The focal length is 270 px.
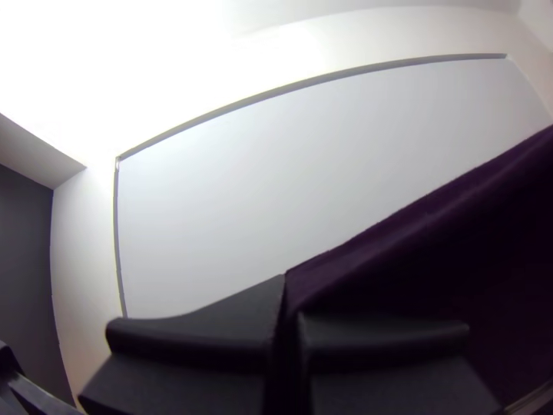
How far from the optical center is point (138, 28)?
2.858ft

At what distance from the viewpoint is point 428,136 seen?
0.698 meters

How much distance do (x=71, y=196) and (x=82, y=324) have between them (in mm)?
652

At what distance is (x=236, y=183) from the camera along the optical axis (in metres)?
0.825

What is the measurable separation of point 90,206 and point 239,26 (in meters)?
1.064

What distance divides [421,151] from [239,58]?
2.527 ft

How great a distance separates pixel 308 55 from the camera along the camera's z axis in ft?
2.833

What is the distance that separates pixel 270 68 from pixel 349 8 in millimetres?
470

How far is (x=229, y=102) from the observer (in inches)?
35.24

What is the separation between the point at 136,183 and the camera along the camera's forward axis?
952 mm

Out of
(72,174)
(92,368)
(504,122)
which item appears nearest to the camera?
(504,122)

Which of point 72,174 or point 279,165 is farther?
point 72,174

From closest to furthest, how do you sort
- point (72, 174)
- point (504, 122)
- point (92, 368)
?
point (504, 122), point (92, 368), point (72, 174)

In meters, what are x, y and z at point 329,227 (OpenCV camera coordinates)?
(0.144, 0.053, 0.714)

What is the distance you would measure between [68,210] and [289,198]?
1.154m

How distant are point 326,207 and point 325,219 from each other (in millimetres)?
35

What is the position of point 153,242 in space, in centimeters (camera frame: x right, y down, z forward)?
(-42.9, 12.0, 85.3)

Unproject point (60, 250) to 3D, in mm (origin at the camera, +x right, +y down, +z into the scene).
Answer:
(-1108, 213, 1008)

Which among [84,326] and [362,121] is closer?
[362,121]

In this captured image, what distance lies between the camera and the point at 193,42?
1063mm

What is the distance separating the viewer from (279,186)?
2.573 feet

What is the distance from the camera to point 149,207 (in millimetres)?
898

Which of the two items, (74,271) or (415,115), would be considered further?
(74,271)
